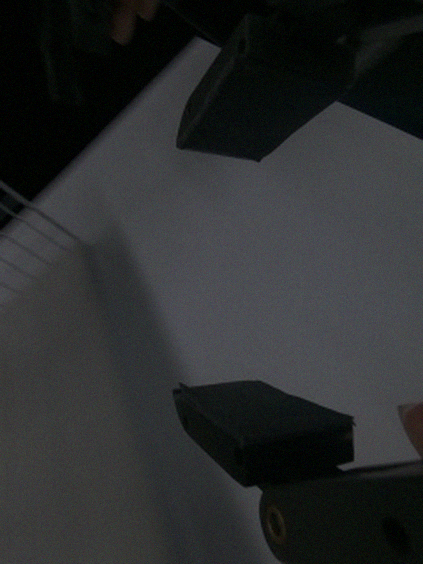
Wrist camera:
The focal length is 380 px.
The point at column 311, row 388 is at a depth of 20.4cm.
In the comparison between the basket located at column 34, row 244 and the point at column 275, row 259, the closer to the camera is the point at column 275, row 259.
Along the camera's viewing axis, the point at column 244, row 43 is 7.6cm out.
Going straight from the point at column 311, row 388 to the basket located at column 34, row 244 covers 39.6cm.
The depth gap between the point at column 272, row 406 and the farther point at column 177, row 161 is 30.1cm.
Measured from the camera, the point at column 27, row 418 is 31.0cm away.
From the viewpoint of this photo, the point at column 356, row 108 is 28.8cm away.
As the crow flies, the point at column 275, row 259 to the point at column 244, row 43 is 19.2cm.
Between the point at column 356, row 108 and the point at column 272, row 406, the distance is 27.0cm.
